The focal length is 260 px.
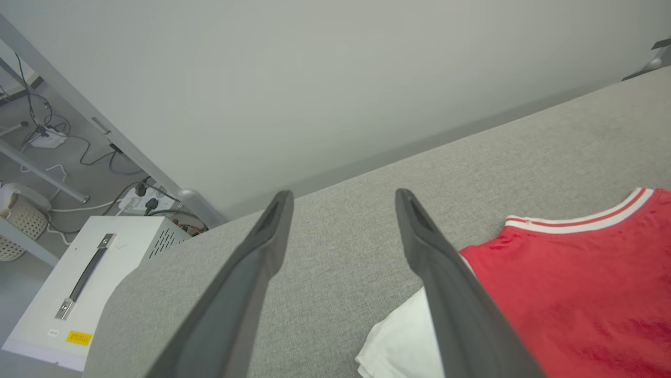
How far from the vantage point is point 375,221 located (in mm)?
276

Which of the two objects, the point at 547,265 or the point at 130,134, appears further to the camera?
the point at 130,134

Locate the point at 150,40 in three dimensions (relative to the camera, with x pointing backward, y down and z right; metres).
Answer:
(-0.309, -0.175, -0.228)

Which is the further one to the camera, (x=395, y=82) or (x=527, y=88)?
(x=527, y=88)

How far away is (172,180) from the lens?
0.49 m

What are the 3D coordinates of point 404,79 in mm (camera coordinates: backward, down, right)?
(-433, -173, 121)

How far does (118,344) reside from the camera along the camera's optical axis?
256 mm

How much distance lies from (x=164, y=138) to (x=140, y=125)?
3.8 cm

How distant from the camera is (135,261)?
20.15 inches

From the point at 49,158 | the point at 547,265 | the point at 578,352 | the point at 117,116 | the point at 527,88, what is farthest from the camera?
the point at 49,158

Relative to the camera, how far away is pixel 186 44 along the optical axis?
32.2cm

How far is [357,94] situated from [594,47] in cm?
48.4

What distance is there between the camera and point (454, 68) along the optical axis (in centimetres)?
43.6

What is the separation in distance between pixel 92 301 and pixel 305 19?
64.0 centimetres

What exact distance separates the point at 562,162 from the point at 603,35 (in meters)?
0.40

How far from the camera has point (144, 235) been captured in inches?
21.53

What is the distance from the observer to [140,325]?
0.26 metres

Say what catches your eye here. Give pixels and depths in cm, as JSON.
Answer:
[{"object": "white box", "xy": [78, 283], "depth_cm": 50.1}]
